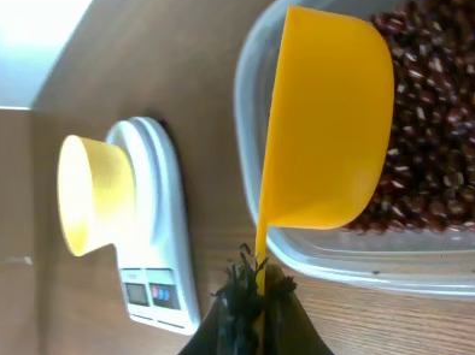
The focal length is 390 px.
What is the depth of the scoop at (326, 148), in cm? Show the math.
Real size ≈ 6.0 cm
Edges: (316, 228), (343, 16)
Size in pixels = sqrt((343 - 316)^2 + (228 - 16)^2) = 214 px
Depth = focal length * real size / size in pixels = 390 * 6.0 / 214 = 10.9 cm
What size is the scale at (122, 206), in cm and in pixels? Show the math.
Real size ≈ 22.0 cm
Edges: (111, 128), (137, 320)
Size in pixels = sqrt((137 - 111)^2 + (320 - 128)^2) = 194 px
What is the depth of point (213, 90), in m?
0.35
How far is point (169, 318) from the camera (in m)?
0.38
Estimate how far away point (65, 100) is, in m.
0.78
